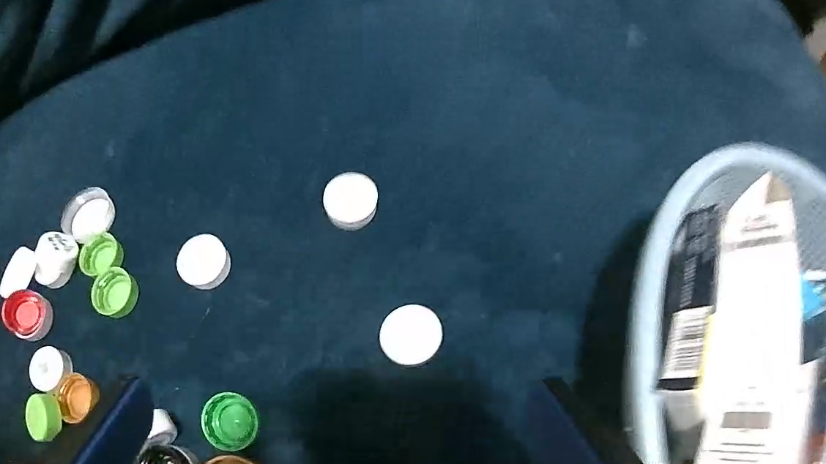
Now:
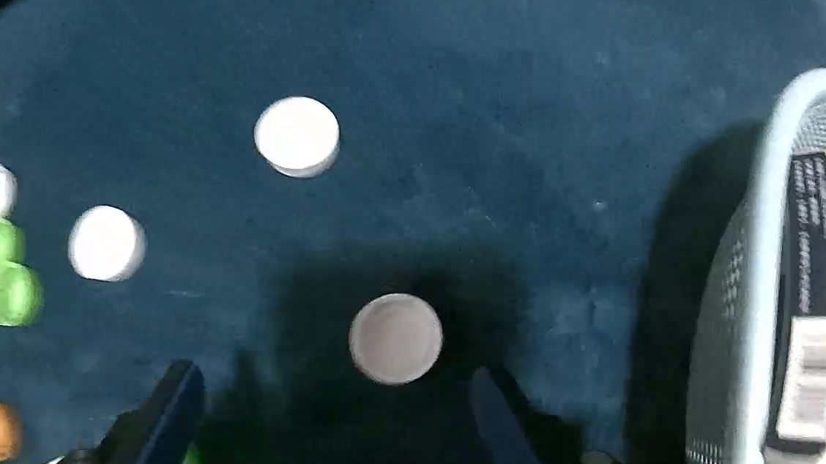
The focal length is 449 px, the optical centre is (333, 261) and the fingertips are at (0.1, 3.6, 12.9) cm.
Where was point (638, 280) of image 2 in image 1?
[584, 307]
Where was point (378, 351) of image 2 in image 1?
[399, 342]
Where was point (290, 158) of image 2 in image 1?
[343, 215]
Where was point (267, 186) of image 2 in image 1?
[325, 232]
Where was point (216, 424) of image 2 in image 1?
[273, 396]
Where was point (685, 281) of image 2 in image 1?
[621, 308]
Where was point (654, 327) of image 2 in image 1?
[600, 342]
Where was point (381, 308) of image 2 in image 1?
[403, 313]
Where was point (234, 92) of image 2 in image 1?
[303, 163]
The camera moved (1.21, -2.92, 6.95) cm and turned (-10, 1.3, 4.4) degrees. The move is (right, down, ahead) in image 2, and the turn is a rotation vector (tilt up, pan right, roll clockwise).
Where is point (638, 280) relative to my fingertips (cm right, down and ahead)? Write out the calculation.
Same point in image 1: (584, 307)
Lens distortion: large, but it mostly cancels out here
Corrected for the turn = (584, 307) rotated by (10, -1.3, -4.4) degrees = (571, 210)
Disparity in y = 210 − 280 = -70 px
Pixels from centre = 210 − 261 = -51 px
Depth = (focal length × move down − pixels from centre × move ahead) / disparity = (449 × (-2.92) − (-51) × 6.95) / (-70) = (-1311.08 − (-354.45)) / (-70) = -956.63 / (-70) = 13.7 cm
Right of the camera ≈ 11.2 cm
Down from the camera ≈ 0.7 cm
Offset = (right, down, depth) − fingertips = (11.2, 0.7, 13.7) − (0.1, 3.6, 12.9) = (11.1, -2.9, 0.8) cm
If I closed now, would that point be between the fingertips? no
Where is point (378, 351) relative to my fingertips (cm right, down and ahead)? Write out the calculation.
Same point in image 1: (399, 342)
Lens distortion: small
Corrected for the turn = (399, 342) rotated by (10, -1.3, -4.4) degrees = (391, 258)
Disparity in y = 258 − 351 = -93 px
Pixels from centre = 258 − 261 = -3 px
Depth = (focal length × move down − pixels from centre × move ahead) / disparity = (449 × (-2.92) − (-3) × 6.95) / (-93) = (-1311.08 − (-20.85)) / (-93) = -1290.23 / (-93) = 13.9 cm
Right of the camera = (x − centre x) × depth / focal length = (378 − 333) × 13.9 / 449 = 1.4 cm
Down from the camera = (y − centre y) × depth / focal length = (351 − 261) × 13.9 / 449 = 2.8 cm
Offset = (right, down, depth) − fingertips = (1.4, 2.8, 13.9) − (0.1, 3.6, 12.9) = (1.3, -0.8, 1.0) cm
If I closed now, would that point be between the fingertips? maybe
